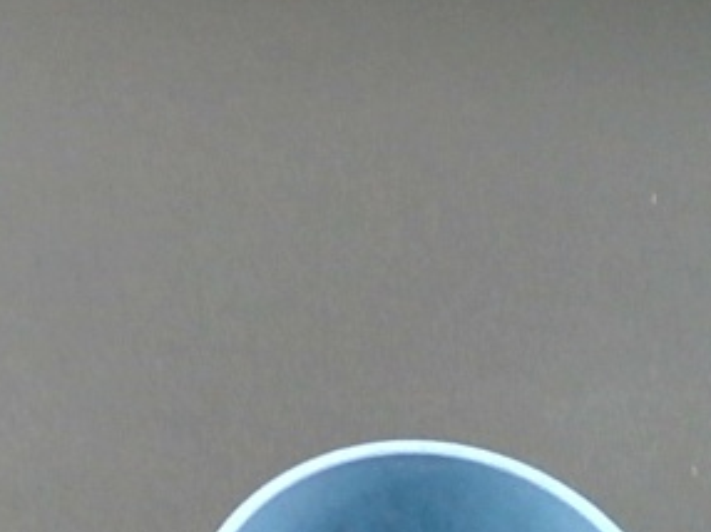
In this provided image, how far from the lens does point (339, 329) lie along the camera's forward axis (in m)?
0.29

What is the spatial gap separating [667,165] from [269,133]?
0.427ft

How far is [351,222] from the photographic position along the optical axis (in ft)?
0.99

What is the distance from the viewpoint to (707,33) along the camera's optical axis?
35.0cm

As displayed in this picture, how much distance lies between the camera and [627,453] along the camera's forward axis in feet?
0.93

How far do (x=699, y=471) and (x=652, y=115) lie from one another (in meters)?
0.12

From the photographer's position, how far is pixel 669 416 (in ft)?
0.95

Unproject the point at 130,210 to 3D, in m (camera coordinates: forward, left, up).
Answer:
(0.294, 0.070, 0.017)

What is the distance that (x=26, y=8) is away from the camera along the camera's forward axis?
1.049 ft

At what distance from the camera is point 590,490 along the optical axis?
0.28m

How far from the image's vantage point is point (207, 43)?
12.72 inches

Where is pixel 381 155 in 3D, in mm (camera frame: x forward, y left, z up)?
(314, -8, 36)

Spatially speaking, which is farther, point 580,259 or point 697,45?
point 697,45

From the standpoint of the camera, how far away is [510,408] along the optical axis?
0.28 meters

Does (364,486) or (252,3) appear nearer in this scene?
(364,486)

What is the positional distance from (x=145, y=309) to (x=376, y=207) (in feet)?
0.26

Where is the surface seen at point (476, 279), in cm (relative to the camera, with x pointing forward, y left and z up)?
(30.0, -3.6, -0.4)

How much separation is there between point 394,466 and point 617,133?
7.14 inches

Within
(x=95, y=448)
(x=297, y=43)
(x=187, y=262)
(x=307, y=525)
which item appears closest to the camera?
(x=307, y=525)

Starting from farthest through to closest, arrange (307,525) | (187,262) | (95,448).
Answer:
(187,262) → (95,448) → (307,525)

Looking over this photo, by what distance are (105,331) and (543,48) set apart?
0.581ft

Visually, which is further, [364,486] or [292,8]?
[292,8]

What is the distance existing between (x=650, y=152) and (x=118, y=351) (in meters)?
0.18
